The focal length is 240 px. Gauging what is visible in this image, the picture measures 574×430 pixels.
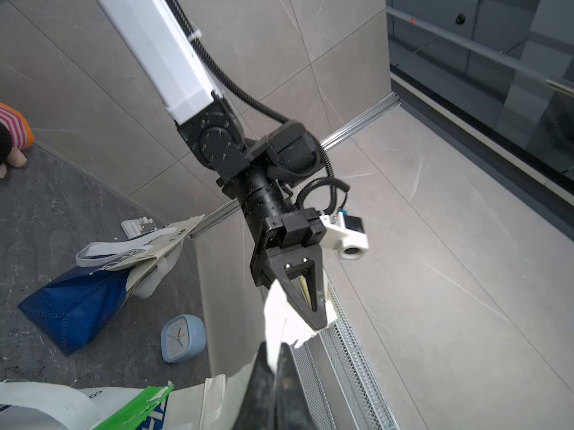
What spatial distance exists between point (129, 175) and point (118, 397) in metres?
0.68

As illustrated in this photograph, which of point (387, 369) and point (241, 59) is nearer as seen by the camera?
point (387, 369)

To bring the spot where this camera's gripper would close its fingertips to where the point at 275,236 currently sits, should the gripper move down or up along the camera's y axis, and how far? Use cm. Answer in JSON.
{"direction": "up", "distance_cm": 3.1}

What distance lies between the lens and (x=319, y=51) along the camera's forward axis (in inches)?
28.02

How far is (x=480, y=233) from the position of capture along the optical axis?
0.61 meters

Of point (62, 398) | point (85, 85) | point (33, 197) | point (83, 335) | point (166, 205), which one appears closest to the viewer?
point (62, 398)

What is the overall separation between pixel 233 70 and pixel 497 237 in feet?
2.57

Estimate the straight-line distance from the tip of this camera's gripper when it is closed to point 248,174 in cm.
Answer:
22.3

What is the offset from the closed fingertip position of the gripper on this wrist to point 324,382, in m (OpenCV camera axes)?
(0.094, 0.328, 0.492)

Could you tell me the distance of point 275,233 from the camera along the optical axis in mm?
238

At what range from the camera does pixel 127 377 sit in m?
0.48

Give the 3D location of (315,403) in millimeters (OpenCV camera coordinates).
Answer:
(8, 47, 64)

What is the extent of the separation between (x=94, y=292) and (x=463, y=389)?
71.4 centimetres

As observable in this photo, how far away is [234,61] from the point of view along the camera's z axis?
652mm

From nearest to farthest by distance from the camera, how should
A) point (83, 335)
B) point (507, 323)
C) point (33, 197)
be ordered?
point (83, 335) < point (33, 197) < point (507, 323)

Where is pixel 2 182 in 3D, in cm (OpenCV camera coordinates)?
(-54.4, -5.7, 43.9)

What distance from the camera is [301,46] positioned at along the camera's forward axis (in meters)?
0.69

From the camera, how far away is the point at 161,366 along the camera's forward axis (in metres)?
0.56

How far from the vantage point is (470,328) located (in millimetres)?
539

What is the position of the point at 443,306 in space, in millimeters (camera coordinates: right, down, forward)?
(364, 200, 574)

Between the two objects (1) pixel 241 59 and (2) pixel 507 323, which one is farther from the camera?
(1) pixel 241 59

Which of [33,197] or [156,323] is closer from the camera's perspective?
[33,197]

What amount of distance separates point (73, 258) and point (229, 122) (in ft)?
1.59

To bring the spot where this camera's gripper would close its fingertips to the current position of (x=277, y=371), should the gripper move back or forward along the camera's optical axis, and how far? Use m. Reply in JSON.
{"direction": "back", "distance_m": 0.025}

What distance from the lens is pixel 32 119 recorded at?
57.4 cm

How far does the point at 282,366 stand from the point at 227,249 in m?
0.89

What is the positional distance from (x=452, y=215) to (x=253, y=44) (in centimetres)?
68.0
